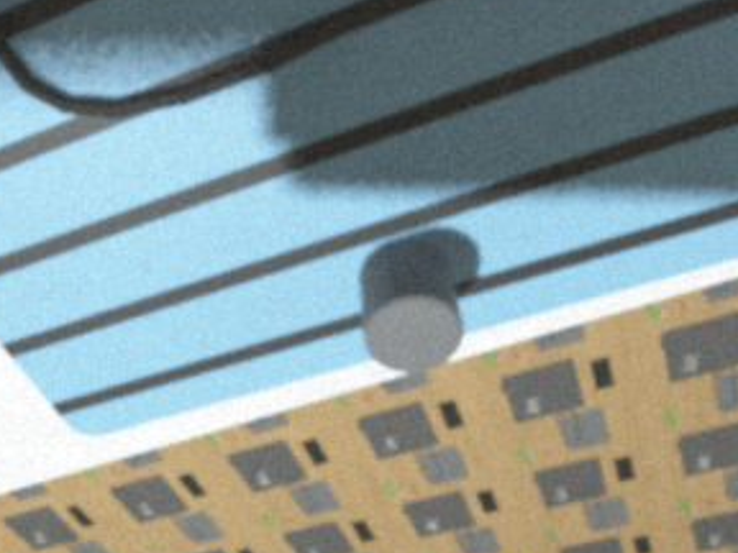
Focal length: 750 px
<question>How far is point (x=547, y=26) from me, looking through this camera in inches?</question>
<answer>It's 8.3 in away.</answer>
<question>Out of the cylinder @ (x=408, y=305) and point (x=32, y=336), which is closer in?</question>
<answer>Pretty sure it's the cylinder @ (x=408, y=305).</answer>
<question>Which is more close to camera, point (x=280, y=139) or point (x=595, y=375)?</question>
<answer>That's point (x=280, y=139).</answer>
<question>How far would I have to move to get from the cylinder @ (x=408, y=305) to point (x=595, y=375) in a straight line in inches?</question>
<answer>I'd say 46.4 in.</answer>
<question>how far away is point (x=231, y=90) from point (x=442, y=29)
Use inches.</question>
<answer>Around 2.3 in.</answer>
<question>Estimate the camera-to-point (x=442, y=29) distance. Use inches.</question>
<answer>The camera is 8.2 in from point (x=442, y=29).</answer>
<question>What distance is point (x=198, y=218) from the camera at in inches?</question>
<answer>9.3 in or so.</answer>
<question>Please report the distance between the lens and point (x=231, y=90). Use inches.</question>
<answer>Estimated at 8.4 in.</answer>
